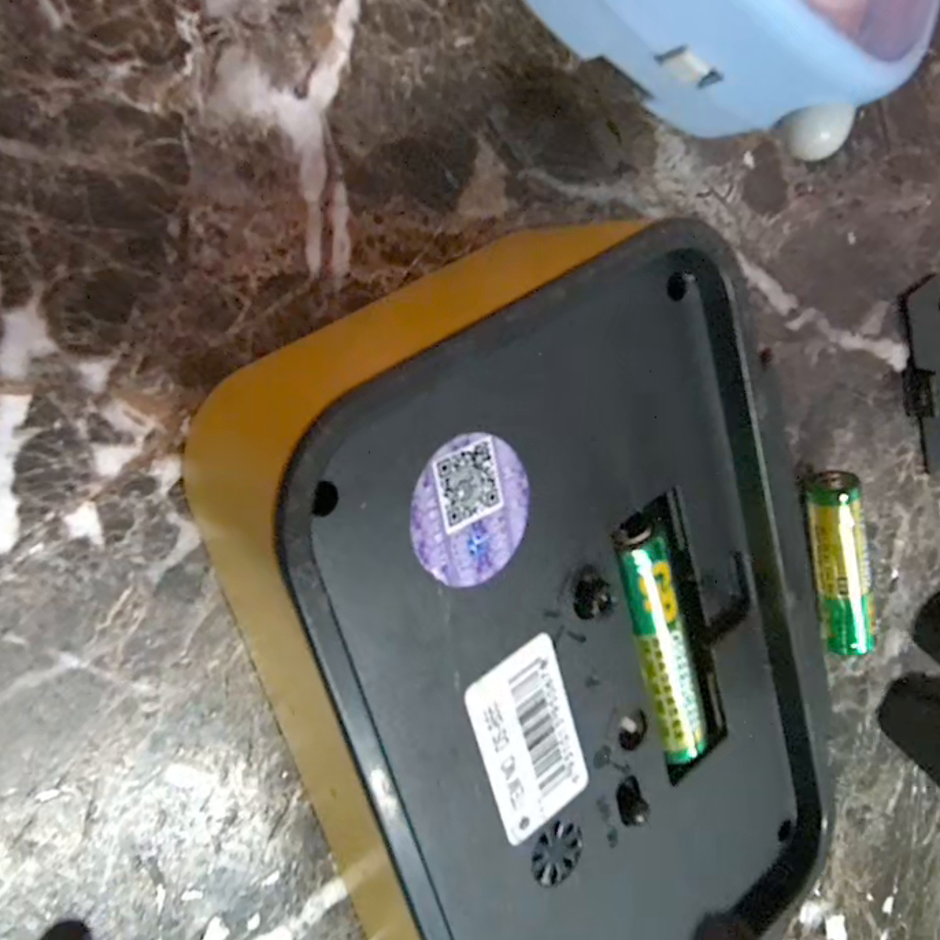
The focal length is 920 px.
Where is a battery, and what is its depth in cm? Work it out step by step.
Location: (835, 511)
Opposite edges: (829, 471), (852, 655)
Size in pixels = sqrt((852 - 829)^2 + (655 - 471)^2) = 185 px
True size ≈ 4.8 cm
Depth = focal length * true size / size in pixels = 920 * 4.8 / 185 = 23.9 cm
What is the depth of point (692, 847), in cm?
18.8
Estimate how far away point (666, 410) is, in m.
0.166
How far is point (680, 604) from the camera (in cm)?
17.6
